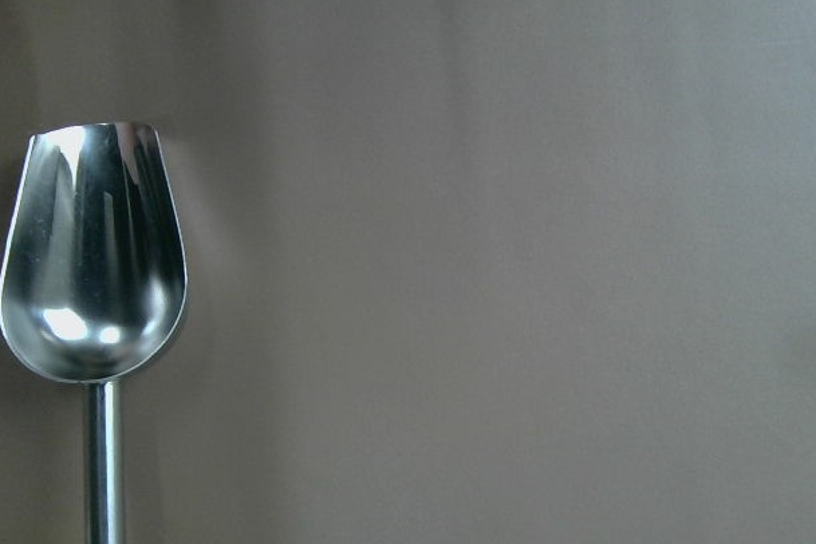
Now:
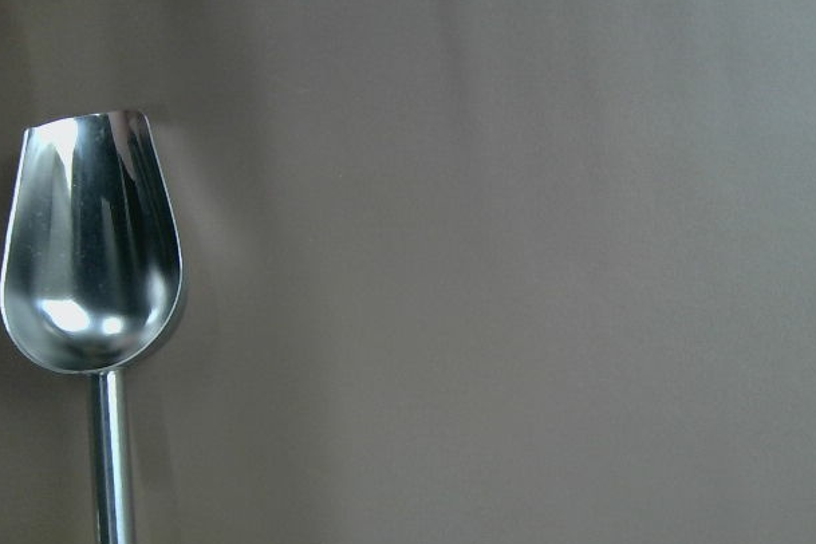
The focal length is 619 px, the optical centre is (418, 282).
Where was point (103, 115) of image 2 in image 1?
[110, 125]
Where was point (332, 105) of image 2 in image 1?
[339, 128]
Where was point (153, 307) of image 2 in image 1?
[151, 318]
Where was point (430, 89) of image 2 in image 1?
[435, 119]
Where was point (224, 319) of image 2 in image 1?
[221, 332]
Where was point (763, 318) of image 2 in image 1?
[736, 352]
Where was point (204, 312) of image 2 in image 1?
[201, 325]
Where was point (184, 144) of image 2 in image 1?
[189, 157]
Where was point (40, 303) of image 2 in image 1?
[38, 310]
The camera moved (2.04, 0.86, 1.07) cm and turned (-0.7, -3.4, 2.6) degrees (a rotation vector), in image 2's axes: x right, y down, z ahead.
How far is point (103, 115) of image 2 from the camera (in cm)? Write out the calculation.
Match in image 1: (110, 125)
Lens distortion: small
Without the rotation = (110, 125) rotated by (0.7, 3.4, -2.6) degrees = (147, 134)
Shift in x = 147 - 103 = 44 px
Pixels from centre = 147 - 418 = -271 px
Depth = (focal length * move right - pixels from centre * move ahead) / shift = (619 * 2.04 - (-271) * 1.07) / 44 = (1262.76 - (-289.97)) / 44 = 1552.73 / 44 = 35.3 cm
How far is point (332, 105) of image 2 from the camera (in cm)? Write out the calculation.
Match in image 1: (339, 128)
Lens distortion: small
Without the rotation = (339, 128) rotated by (0.7, 3.4, -2.6) degrees = (369, 124)
Shift in x = 369 - 332 = 37 px
Pixels from centre = 369 - 418 = -49 px
Depth = (focal length * move right - pixels from centre * move ahead) / shift = (619 * 2.04 - (-49) * 1.07) / 37 = (1262.76 - (-52.43)) / 37 = 1315.19 / 37 = 35.5 cm
